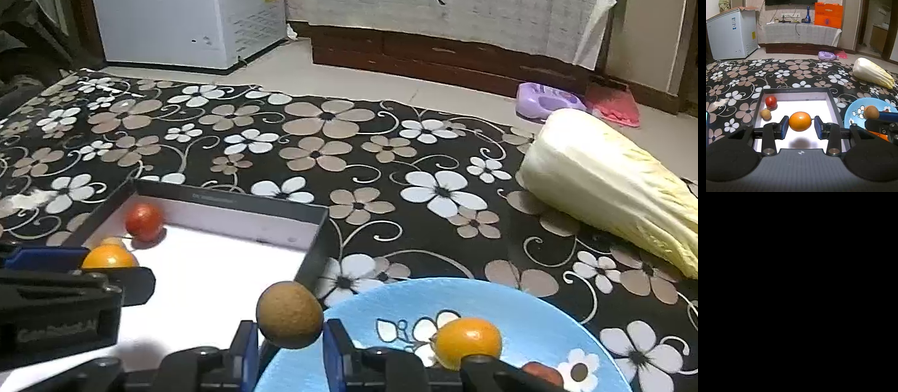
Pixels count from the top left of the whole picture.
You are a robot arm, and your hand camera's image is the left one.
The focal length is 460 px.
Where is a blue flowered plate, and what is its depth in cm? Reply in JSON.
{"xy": [409, 300], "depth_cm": 26.4}
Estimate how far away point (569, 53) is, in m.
1.350
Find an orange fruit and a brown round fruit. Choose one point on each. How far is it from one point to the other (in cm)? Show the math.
Orange fruit: pixel (468, 343), depth ~ 22.7 cm
Brown round fruit: pixel (290, 313), depth ~ 14.6 cm
Difference in the image plane ~ 10.4 cm
Depth difference = 22.7 - 14.6 = 8.1 cm
Distance = sqrt(difference in the image plane**2 + depth difference**2) = sqrt(10.4**2 + 8.1**2) = 13.2 cm
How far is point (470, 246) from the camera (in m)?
0.334
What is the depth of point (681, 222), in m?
0.263
